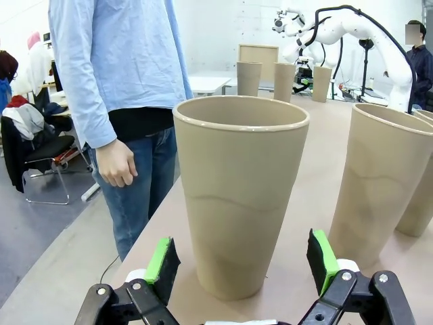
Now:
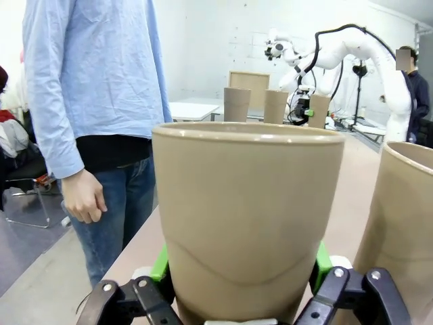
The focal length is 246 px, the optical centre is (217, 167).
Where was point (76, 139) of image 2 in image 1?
[109, 112]
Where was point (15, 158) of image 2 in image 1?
[32, 140]
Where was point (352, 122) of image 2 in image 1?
[360, 93]
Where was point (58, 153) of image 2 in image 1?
[94, 125]
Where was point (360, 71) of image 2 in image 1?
[367, 44]
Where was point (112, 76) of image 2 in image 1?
[139, 56]
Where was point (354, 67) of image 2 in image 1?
[360, 40]
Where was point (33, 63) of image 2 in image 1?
[67, 50]
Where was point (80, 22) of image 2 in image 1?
[105, 10]
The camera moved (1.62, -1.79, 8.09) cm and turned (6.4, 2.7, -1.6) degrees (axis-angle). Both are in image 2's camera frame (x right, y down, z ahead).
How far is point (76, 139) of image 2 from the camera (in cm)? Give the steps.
In image 1: (109, 112)
Lens distortion: too large to triangulate
Estimated depth ≈ 48.3 cm
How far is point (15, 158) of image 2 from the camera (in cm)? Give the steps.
In image 1: (32, 140)
Lens distortion: too large to triangulate
Estimated depth ≈ 161.5 cm
